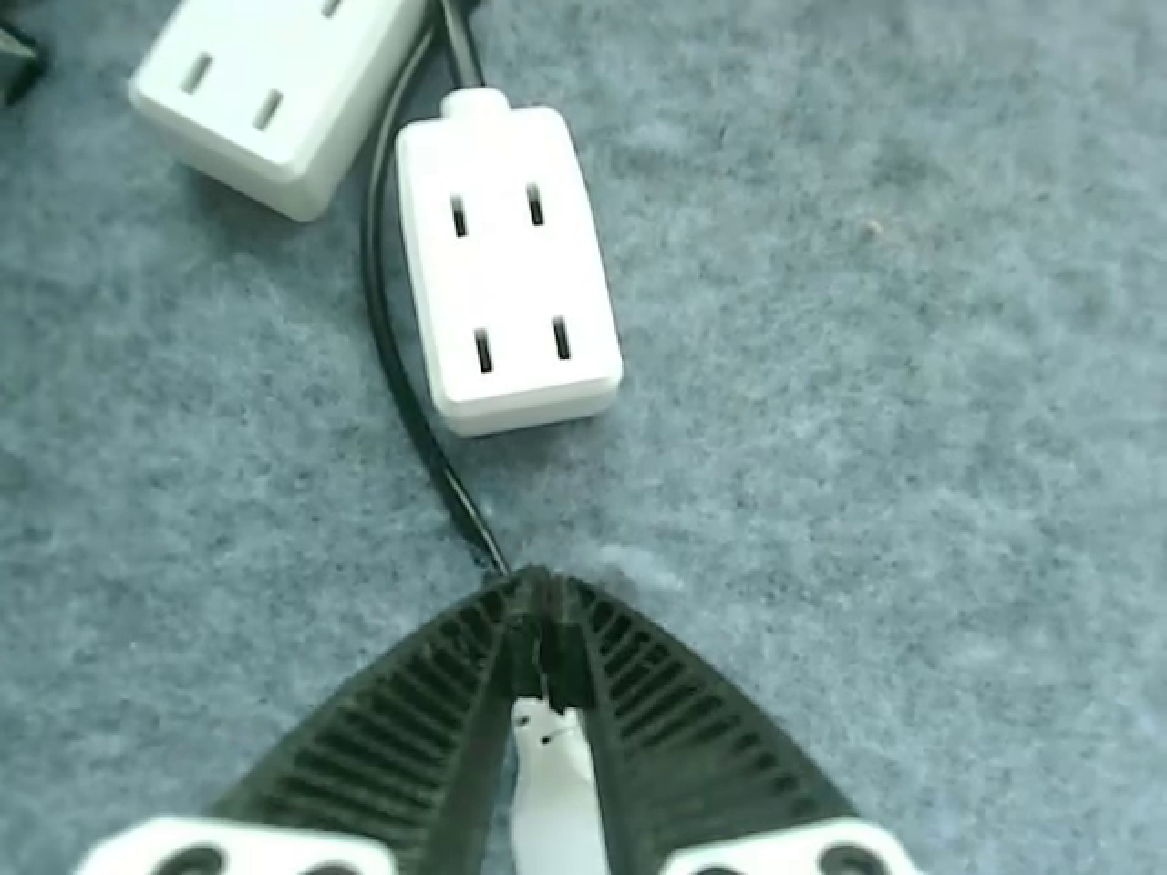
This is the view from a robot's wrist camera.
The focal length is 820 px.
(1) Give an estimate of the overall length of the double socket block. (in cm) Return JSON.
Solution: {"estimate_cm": 5.8}
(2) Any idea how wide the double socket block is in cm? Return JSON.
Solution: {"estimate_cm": 3.0}
